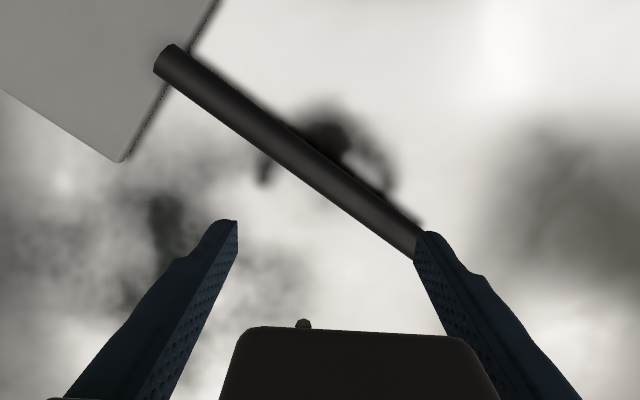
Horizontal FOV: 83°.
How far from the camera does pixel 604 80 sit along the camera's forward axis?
0.190m

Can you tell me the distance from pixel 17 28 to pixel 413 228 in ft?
0.730

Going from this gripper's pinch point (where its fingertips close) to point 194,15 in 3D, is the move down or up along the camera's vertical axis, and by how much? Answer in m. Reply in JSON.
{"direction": "up", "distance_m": 0.108}

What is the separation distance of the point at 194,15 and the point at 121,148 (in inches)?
3.14

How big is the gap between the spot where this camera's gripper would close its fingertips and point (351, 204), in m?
0.032

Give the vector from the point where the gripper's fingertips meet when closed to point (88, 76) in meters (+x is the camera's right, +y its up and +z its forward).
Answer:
(-0.120, 0.082, 0.017)

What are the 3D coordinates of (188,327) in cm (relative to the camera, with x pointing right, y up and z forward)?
(-3.7, -3.6, 10.3)

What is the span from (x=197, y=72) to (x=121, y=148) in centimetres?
6.3

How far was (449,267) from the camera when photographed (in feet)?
0.438

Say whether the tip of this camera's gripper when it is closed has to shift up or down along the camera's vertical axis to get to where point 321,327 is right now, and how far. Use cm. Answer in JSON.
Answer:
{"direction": "down", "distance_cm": 6.6}

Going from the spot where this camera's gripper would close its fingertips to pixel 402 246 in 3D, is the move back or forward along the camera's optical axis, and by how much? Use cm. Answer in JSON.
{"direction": "forward", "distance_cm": 3.2}

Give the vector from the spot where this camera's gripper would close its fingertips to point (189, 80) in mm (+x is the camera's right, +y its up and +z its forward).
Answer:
(-65, 76, 7)

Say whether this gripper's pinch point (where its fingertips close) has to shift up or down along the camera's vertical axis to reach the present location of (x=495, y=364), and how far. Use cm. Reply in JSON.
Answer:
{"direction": "down", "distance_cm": 2.2}

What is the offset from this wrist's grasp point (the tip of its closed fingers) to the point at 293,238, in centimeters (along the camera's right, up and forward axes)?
(-1.9, -0.4, 5.5)

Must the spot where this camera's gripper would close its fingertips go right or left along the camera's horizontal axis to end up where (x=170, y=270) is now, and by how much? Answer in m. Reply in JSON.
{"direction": "left", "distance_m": 0.052}

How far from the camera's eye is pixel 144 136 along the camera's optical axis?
202 mm

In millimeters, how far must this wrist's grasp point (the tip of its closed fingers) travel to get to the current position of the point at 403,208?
68

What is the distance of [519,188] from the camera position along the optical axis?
0.210m

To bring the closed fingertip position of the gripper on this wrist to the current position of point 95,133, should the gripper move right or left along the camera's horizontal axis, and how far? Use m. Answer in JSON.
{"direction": "left", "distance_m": 0.123}

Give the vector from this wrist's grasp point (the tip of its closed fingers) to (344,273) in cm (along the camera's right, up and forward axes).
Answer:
(1.2, -2.7, 6.2)
